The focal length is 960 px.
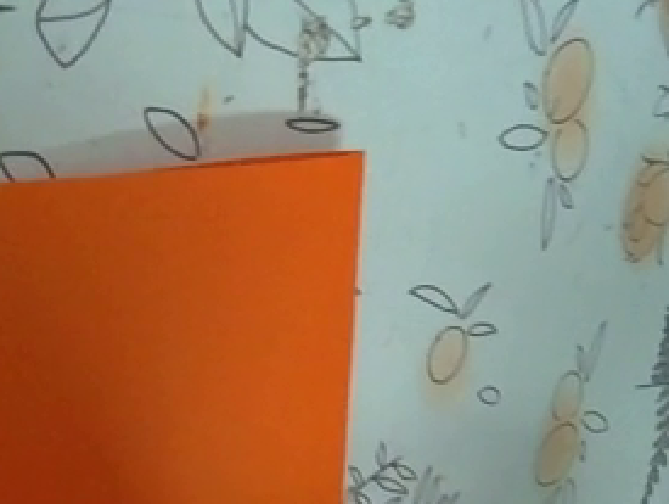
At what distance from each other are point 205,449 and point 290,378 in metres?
0.012

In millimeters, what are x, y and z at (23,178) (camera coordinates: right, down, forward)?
(-26, -6, 78)

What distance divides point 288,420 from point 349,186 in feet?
0.089

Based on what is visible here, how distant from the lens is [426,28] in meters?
0.116

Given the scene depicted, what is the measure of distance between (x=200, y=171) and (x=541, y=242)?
0.228 feet

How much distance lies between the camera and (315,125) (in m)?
0.104

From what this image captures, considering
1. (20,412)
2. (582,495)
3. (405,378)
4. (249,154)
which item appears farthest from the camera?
(582,495)

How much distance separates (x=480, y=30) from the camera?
0.124 metres

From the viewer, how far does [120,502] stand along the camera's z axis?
0.078 metres

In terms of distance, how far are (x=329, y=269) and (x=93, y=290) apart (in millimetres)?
29

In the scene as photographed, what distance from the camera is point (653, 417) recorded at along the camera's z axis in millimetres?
192

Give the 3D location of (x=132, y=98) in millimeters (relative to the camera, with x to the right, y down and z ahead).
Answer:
(-18, -13, 85)

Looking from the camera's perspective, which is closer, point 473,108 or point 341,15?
point 341,15

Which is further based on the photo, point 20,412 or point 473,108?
point 473,108

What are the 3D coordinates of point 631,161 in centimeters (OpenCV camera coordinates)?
(4.7, -1.4, 16.2)

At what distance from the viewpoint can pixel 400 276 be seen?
0.120 m

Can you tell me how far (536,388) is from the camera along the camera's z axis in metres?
0.152

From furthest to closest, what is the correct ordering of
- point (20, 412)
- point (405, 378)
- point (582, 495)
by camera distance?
point (582, 495) > point (405, 378) > point (20, 412)

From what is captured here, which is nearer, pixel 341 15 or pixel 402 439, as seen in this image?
pixel 341 15

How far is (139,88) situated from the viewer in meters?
0.086

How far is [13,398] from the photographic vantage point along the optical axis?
7.1cm
